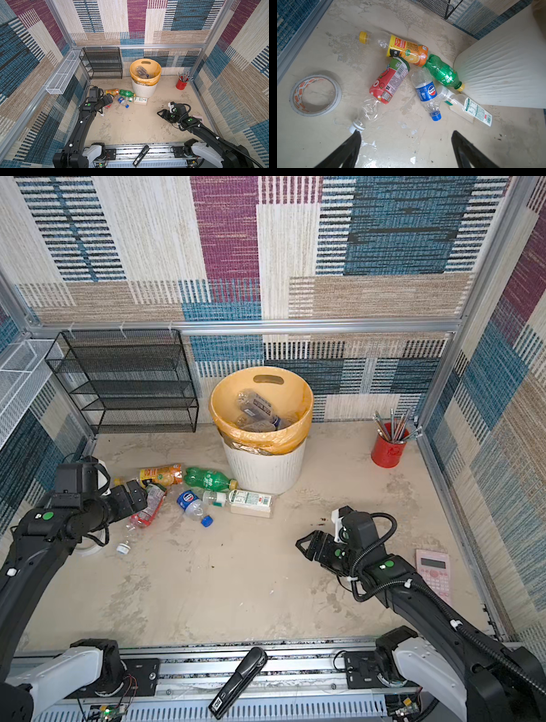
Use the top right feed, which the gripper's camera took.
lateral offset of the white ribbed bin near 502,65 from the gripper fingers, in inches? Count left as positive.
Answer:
-9.2
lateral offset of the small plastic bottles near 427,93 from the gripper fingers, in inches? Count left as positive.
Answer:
-2.5
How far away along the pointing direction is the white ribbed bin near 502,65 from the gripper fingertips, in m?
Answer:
0.151
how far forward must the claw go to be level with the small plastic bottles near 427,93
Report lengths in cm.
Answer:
16.2
